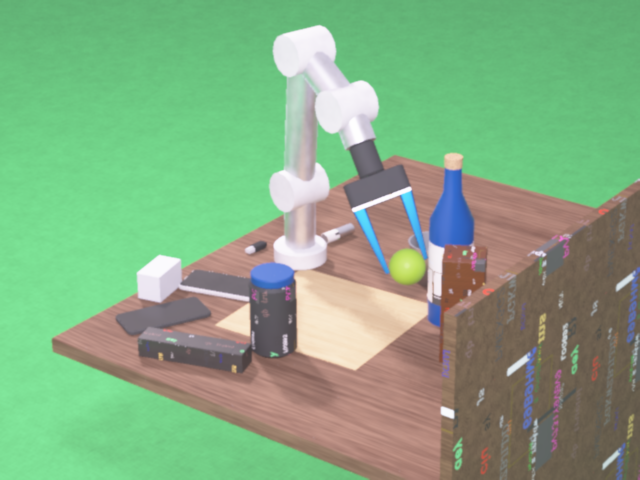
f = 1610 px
Operator: How far off is the battery at (338, 233) from whoever took this picture?
A: 308 cm
B: 828 cm
C: 505 cm
Robot: A
Operator: camera to the phone at (217, 284) distance pls
A: 70 cm
B: 35 cm
C: 290 cm
D: 143 cm
Robot: C
Operator: So how far away from us is pixel (397, 223) in this picture?
A: 687 cm
B: 316 cm
Robot: B
Operator: How far does the camera sit from the block at (159, 278)?
A: 527 cm
B: 284 cm
Robot: B
